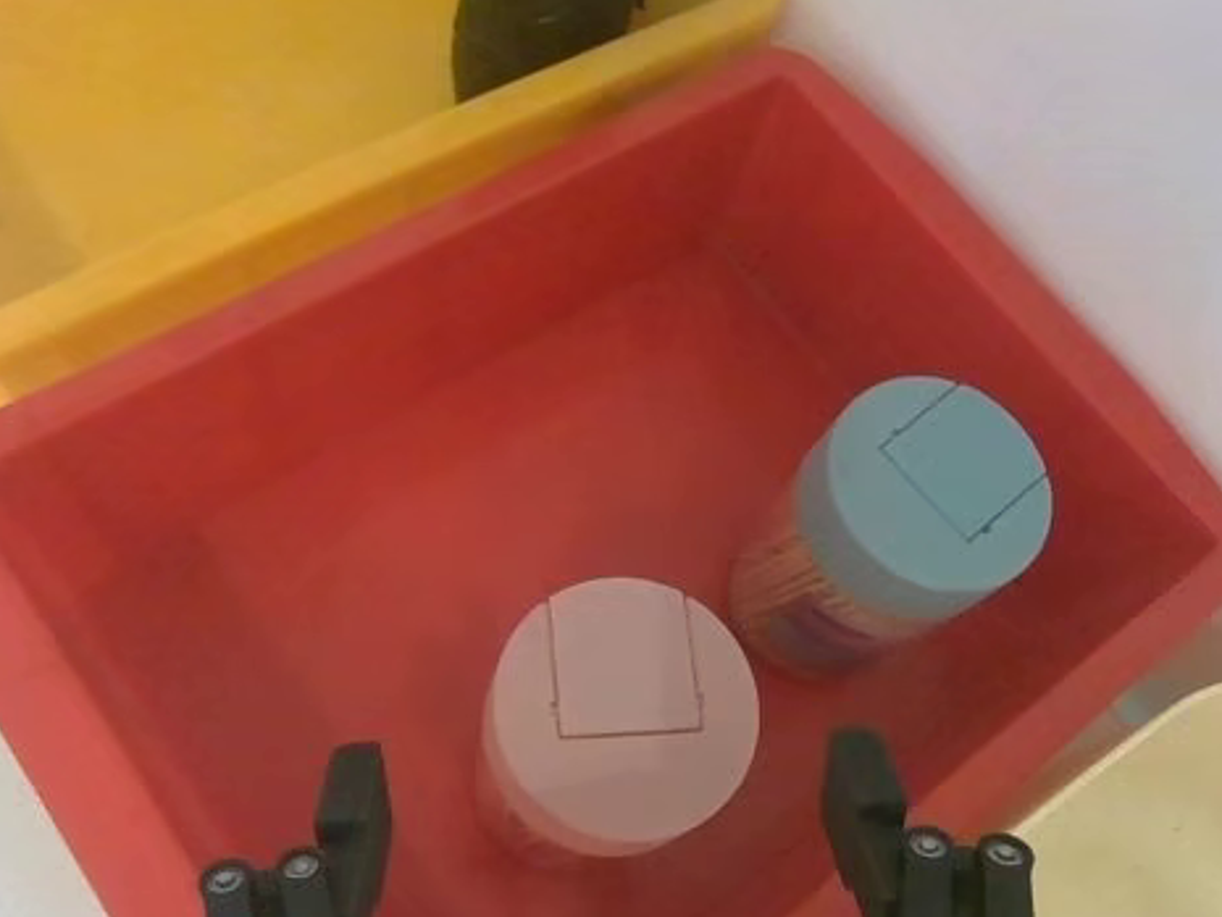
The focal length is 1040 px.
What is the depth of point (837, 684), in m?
0.276
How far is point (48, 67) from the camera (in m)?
0.314
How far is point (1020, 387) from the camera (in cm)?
25.6
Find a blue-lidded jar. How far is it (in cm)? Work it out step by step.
Position in the image: (918, 508)
Opposite edges: (807, 456), (961, 610)
Apparent size = √((961 - 807)² + (610 - 456)²) = 218 px
Physical size ≈ 4.5 cm
Distance from the camera = focal length × physical size / apparent size = 1040 × 4.5 / 218 = 21.5 cm
